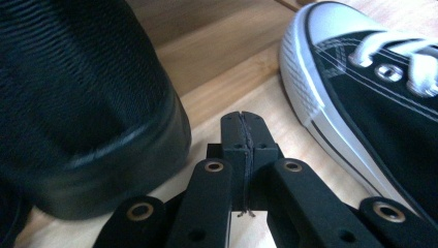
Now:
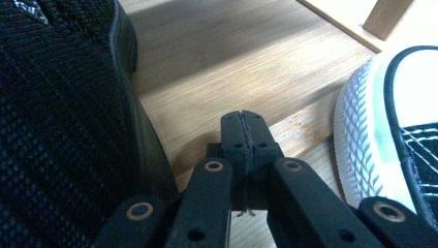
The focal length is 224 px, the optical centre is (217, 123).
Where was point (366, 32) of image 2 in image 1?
[297, 3]
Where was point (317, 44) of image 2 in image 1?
[265, 14]
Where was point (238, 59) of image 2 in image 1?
[207, 26]
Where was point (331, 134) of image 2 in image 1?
[278, 68]
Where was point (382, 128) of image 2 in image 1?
[304, 45]
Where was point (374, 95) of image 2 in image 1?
[298, 29]
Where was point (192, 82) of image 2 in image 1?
[176, 43]
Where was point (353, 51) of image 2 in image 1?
[290, 17]
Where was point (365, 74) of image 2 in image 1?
[293, 20]
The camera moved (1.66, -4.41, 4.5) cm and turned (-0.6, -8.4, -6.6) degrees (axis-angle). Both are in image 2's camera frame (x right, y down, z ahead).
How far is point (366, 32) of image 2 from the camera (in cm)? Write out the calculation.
Match in image 1: (297, 3)
Lens distortion: small
Without the rotation = (297, 3) rotated by (0.6, 8.4, 6.6) degrees = (352, 4)
Shift in y = 4 - 32 = -28 px
Pixels from centre = 4 - 123 = -119 px
Depth = (focal length * move down - pixels from centre * move ahead) / shift = (224 * (-4.41) - (-119) * 4.5) / (-28) = (-987.84 - (-535.5)) / (-28) = -452.34 / (-28) = 16.2 cm
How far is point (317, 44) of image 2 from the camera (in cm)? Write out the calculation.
Match in image 1: (265, 14)
Lens distortion: small
Without the rotation = (265, 14) rotated by (0.6, 8.4, 6.6) degrees = (314, 14)
Shift in y = 14 - 44 = -30 px
Pixels from centre = 14 - 123 = -109 px
Depth = (focal length * move down - pixels from centre * move ahead) / shift = (224 * (-4.41) - (-109) * 4.5) / (-30) = (-987.84 - (-490.5)) / (-30) = -497.34 / (-30) = 16.6 cm
